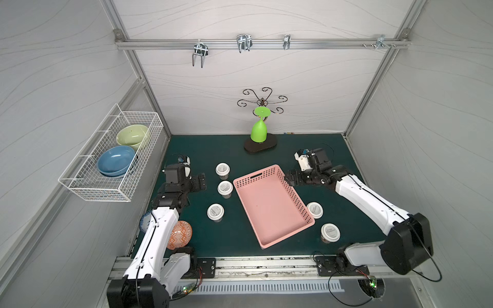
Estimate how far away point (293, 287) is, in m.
0.714
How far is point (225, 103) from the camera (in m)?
1.087
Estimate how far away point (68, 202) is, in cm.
56.1
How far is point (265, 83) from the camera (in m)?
0.995
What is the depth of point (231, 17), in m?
0.776
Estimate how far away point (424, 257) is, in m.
0.436
